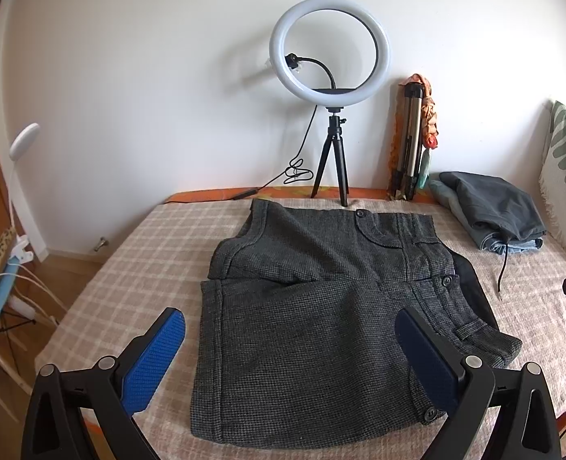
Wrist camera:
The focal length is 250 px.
**Locate a checked bed cover and estimate the distance from the camera (mm). (Use n/a if it's out of view.)**
<141, 267>, 430 mm

**Distance from camera: which is greater, pixel <325, 246> or pixel <434, 97>?**
pixel <434, 97>

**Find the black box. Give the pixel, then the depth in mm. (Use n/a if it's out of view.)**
n/a

**Where in the image do you see the folded tripod, and how far from the camera (in mm)? (Use n/a if it's out of view.)**
<411, 137>, 508 mm

